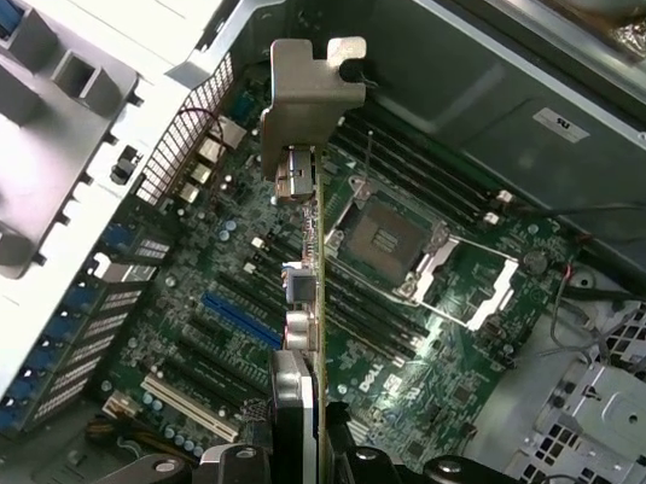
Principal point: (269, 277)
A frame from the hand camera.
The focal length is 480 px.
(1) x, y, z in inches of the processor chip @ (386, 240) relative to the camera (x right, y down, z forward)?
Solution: [3.8, -1.2, 15.2]
